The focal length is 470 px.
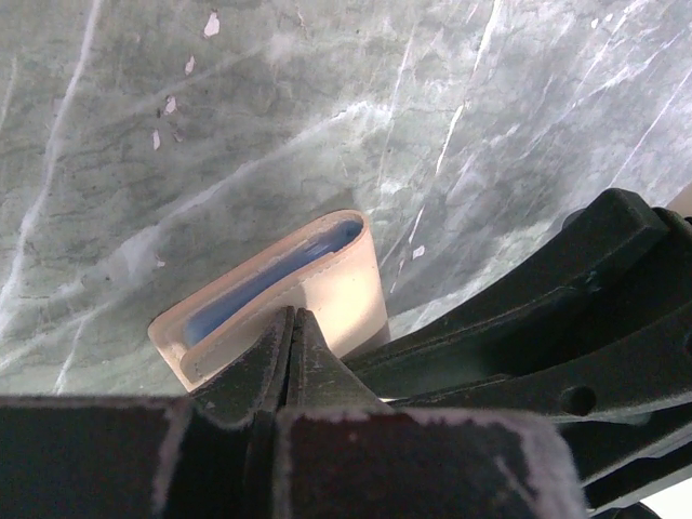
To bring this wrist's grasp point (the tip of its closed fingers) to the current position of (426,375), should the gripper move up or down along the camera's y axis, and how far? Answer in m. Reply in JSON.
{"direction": "down", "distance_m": 0.024}

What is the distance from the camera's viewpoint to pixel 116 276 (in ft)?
0.401

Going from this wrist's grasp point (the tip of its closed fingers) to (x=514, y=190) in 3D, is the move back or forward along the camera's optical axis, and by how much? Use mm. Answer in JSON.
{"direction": "forward", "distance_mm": 84}

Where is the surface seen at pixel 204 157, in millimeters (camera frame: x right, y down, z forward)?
(-38, -27, 122)

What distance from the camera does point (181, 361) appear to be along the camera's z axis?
13.7cm

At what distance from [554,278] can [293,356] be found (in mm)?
97

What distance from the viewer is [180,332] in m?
0.137

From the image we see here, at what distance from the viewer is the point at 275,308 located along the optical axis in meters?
0.143

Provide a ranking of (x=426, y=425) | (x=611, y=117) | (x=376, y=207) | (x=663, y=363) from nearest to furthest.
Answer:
(x=426, y=425), (x=663, y=363), (x=376, y=207), (x=611, y=117)

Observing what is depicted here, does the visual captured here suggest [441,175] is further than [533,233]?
No

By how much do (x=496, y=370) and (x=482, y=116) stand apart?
0.098 metres

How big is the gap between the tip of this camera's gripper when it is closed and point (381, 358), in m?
0.039

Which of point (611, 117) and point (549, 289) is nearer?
point (549, 289)

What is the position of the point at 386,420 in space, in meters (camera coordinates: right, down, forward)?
(0.003, 0.011, 0.033)

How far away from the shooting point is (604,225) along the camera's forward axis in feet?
0.495

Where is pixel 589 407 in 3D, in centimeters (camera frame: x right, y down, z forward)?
(6.7, 4.1, 13.2)

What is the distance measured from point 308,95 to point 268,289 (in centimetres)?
5.9

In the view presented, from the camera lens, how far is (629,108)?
267mm

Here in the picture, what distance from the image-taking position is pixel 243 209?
0.138 metres

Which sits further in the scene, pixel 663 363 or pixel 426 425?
pixel 663 363

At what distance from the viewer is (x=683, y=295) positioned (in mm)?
139

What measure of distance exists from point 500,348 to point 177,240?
4.51 inches

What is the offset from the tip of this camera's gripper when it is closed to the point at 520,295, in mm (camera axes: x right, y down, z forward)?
(74, -6, 11)

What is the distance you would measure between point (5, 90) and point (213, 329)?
8.0 centimetres

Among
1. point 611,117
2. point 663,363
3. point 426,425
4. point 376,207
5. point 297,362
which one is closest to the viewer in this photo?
point 426,425

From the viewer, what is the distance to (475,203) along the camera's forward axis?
0.708ft
